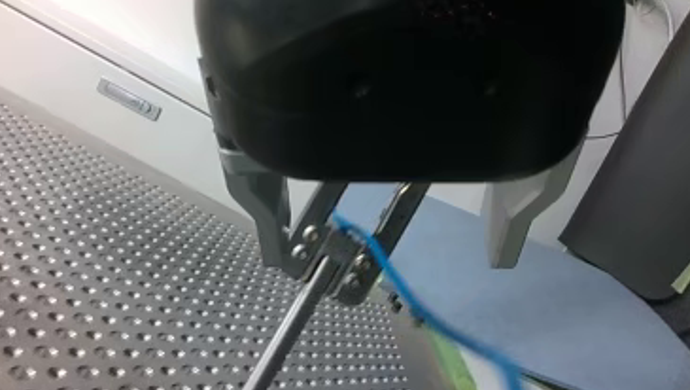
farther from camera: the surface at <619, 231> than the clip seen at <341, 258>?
Yes.
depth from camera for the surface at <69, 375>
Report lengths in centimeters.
24.5 centimeters.
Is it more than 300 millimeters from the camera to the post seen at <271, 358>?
No.
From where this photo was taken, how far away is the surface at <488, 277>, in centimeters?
90.2 centimeters.
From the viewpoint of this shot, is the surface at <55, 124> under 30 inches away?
Yes.
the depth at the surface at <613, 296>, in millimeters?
1050 millimeters.
